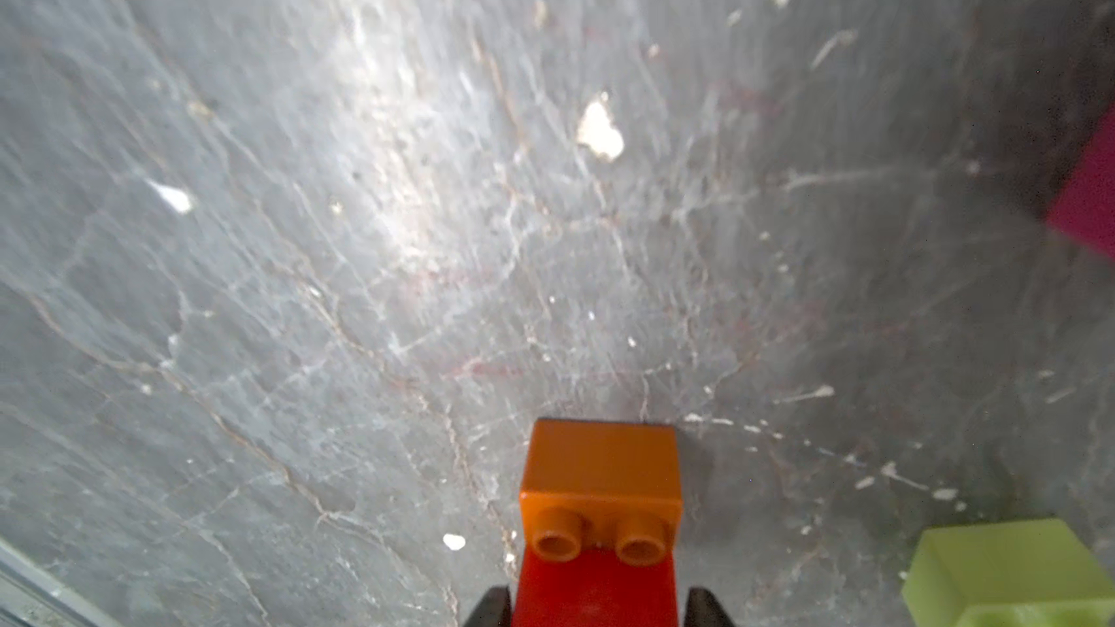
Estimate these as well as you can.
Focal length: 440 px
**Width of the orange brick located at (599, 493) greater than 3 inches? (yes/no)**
no

